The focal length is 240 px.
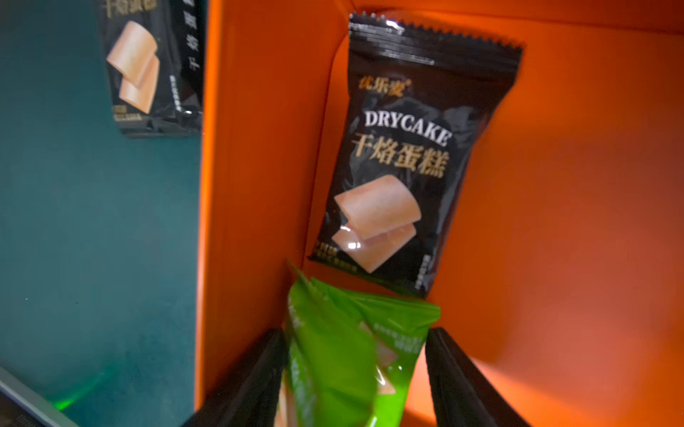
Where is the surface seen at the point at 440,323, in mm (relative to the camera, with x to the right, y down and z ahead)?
(40, 44, 100)

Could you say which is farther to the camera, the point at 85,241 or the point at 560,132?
the point at 85,241

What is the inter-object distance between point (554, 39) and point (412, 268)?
3.26 inches

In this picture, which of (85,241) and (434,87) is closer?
(434,87)

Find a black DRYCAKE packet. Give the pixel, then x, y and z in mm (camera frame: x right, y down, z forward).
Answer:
(399, 165), at (19, -14, 82)

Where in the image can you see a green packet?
(345, 352)

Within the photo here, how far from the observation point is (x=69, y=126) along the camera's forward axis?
147mm

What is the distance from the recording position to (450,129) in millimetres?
78

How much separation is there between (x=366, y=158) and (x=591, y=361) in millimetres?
108

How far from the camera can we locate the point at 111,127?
0.452 feet

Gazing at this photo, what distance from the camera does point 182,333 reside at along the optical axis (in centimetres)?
14.9

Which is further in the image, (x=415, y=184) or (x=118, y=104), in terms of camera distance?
(x=118, y=104)

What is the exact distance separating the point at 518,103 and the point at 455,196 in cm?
3.6

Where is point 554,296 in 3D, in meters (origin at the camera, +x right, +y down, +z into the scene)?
(0.077, 0.029, 0.087)

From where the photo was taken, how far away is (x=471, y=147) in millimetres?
81

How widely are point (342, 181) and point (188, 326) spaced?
0.135 metres

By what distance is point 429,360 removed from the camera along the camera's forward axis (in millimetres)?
90

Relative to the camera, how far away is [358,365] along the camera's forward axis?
83mm

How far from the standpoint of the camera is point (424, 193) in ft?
0.269
